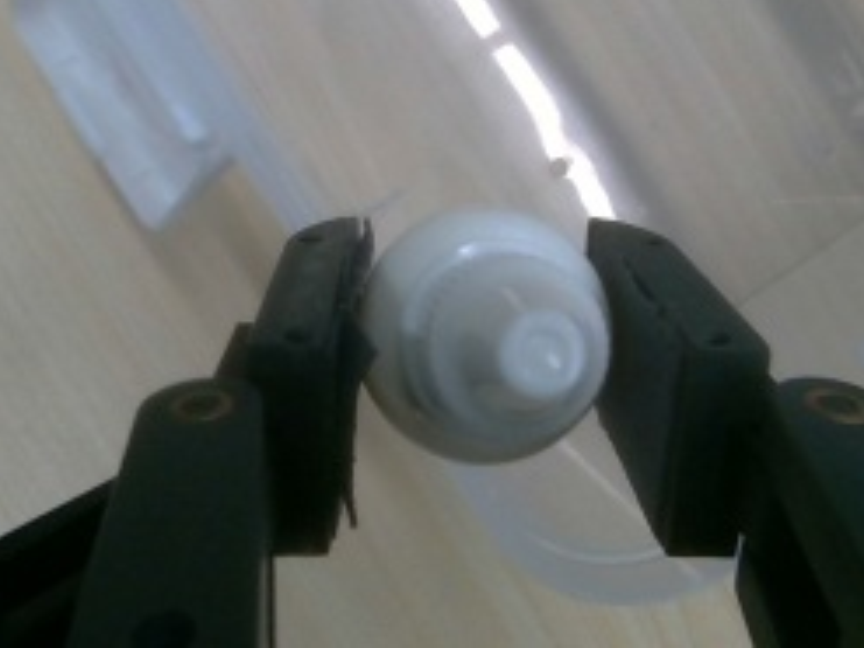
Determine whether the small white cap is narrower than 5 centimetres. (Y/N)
Y
